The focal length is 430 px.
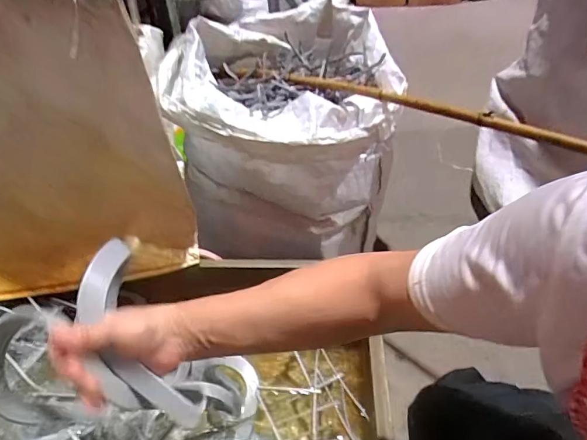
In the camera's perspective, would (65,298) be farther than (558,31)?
No

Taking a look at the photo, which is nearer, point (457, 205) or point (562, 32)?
point (562, 32)

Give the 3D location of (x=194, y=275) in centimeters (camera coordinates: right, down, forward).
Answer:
(-19.8, 11.1, 84.4)

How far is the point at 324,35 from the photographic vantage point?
43.25 inches

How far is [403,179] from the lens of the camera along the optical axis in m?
1.488

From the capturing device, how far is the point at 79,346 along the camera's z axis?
0.355 metres

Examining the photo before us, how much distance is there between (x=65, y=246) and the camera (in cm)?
85.9

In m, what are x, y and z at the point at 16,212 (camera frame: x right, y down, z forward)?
(-0.537, -0.014, 0.814)

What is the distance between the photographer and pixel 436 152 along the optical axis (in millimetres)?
1463

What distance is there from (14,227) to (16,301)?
147 millimetres

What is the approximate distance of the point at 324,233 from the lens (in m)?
0.846

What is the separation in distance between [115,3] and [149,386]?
1.537ft

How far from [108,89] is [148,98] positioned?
6.0cm

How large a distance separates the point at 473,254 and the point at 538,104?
38.57 inches

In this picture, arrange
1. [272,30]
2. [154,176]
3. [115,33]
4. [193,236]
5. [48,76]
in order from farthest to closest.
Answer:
[272,30] → [193,236] → [154,176] → [48,76] → [115,33]

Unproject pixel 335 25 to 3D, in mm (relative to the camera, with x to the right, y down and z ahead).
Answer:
(96, -459, 1060)

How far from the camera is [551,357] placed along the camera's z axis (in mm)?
245

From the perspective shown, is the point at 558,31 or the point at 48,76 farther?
the point at 558,31

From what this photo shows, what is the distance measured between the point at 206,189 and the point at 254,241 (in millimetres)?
165

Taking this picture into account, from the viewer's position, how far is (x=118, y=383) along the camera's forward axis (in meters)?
0.377

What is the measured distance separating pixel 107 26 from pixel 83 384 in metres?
0.459

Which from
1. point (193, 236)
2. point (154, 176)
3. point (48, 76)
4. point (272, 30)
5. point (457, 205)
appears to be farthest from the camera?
point (457, 205)

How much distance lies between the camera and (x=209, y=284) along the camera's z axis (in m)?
0.866
